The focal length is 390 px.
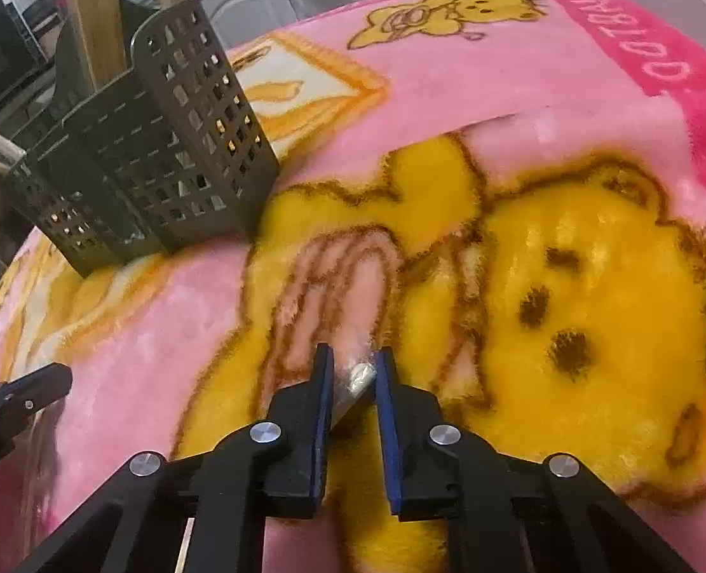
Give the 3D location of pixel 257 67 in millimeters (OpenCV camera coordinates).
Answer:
(-117, -262, 408)

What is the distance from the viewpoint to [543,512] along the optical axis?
0.202 feet

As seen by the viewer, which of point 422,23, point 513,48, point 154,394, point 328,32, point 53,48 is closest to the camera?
point 154,394

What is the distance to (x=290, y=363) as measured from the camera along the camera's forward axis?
143 mm

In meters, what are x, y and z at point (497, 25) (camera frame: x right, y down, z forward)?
(0.130, -0.229, 0.273)

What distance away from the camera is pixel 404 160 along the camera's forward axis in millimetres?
171

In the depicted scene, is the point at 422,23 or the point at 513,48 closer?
the point at 513,48

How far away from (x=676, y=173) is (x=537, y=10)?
269 millimetres

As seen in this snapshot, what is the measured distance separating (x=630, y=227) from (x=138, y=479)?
17.2 cm

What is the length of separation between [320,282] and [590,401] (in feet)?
0.368

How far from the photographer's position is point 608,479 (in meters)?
0.076

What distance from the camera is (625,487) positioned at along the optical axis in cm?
7.3

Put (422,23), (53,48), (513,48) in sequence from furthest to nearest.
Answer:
(53,48) → (422,23) → (513,48)

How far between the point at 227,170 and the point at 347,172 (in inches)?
2.36

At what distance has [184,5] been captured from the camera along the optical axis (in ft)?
0.470

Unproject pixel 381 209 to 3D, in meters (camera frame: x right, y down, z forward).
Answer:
(0.013, -0.034, 0.170)

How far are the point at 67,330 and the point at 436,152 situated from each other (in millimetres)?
259

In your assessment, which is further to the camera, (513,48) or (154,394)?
(513,48)

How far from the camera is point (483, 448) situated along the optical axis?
75 millimetres

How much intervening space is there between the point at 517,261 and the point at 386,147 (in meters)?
0.104

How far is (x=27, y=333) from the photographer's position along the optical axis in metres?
0.247

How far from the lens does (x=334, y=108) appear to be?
0.257m

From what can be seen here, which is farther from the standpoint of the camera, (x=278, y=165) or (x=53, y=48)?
(x=53, y=48)
